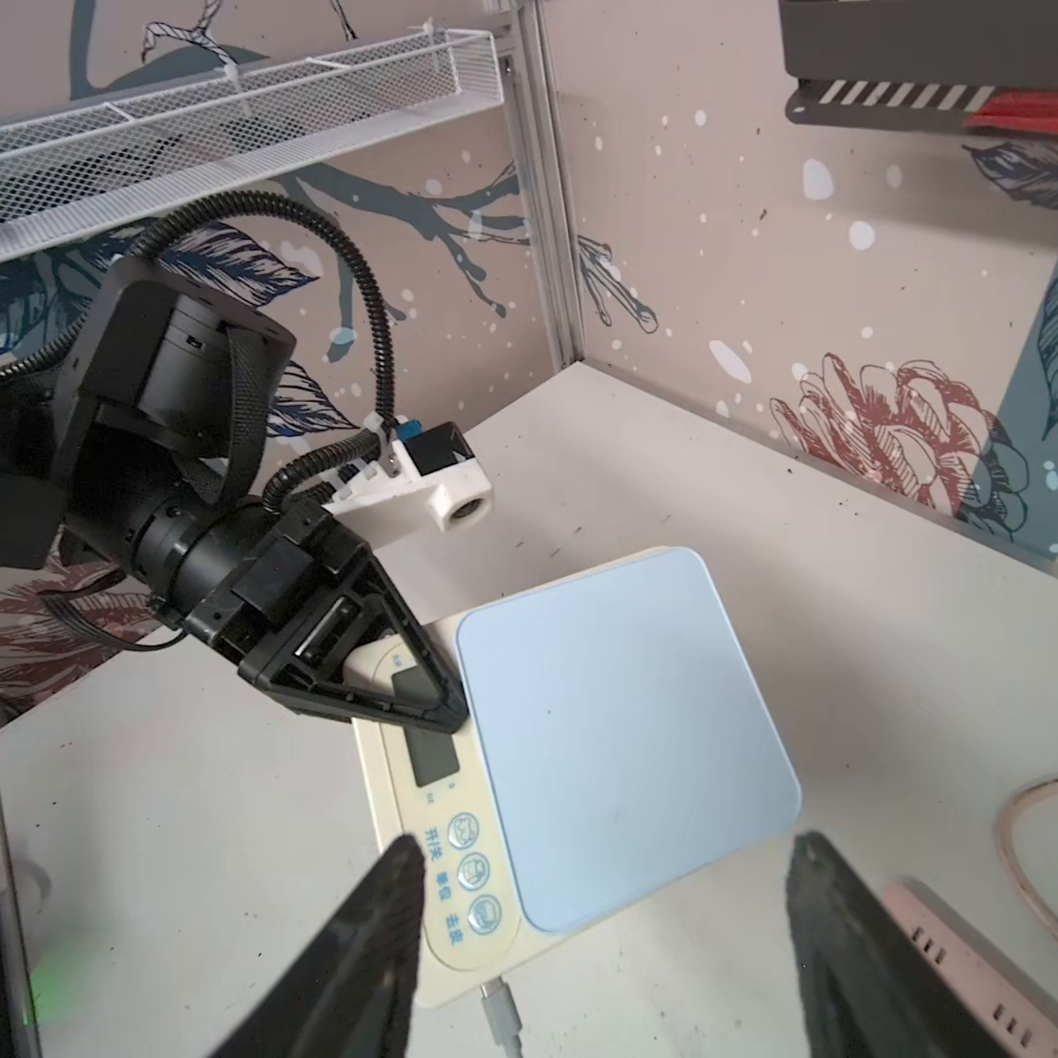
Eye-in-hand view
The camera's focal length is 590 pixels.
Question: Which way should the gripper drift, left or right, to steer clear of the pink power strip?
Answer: left

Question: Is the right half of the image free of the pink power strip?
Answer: no

